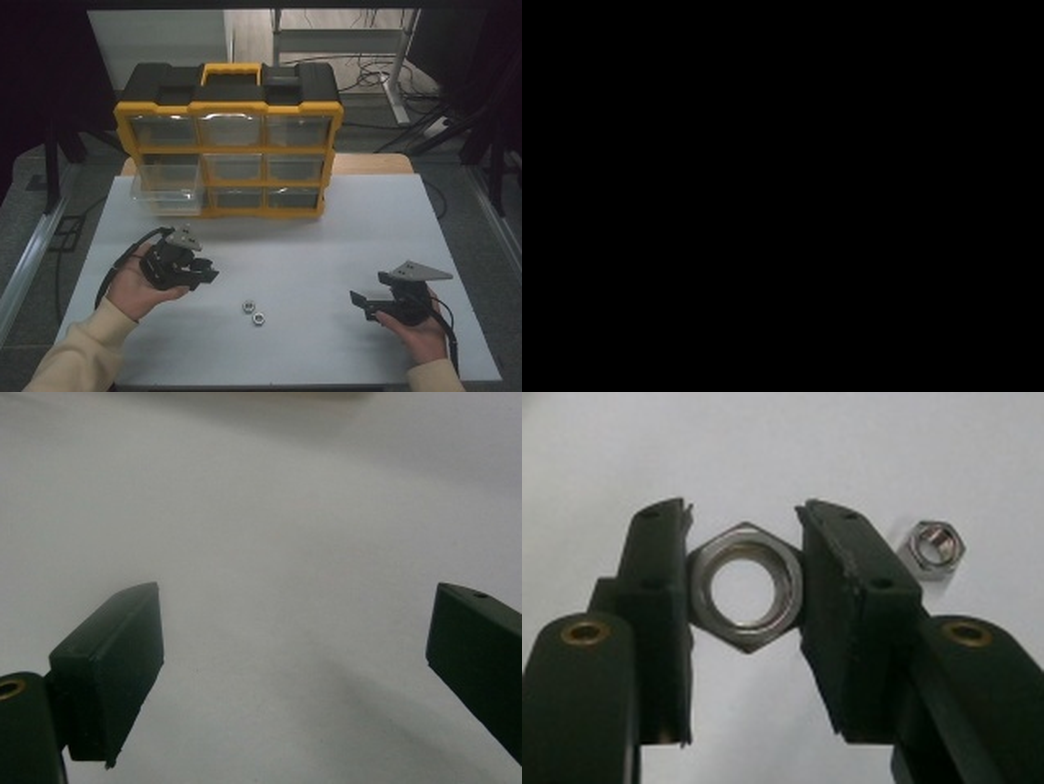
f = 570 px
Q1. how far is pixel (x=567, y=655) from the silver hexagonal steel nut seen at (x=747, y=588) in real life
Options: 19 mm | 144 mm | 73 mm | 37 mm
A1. 144 mm

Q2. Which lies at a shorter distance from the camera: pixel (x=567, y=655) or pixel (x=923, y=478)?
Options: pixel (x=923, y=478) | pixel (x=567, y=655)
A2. pixel (x=567, y=655)

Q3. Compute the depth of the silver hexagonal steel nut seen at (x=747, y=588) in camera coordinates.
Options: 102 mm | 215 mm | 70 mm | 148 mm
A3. 215 mm

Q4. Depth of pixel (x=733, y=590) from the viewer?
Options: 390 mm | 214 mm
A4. 214 mm

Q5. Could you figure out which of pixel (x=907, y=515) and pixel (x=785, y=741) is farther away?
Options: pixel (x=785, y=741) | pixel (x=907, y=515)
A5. pixel (x=907, y=515)

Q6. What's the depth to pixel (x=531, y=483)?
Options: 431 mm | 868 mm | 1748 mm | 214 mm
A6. 214 mm

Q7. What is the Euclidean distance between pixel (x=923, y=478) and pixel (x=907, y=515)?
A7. 19 mm

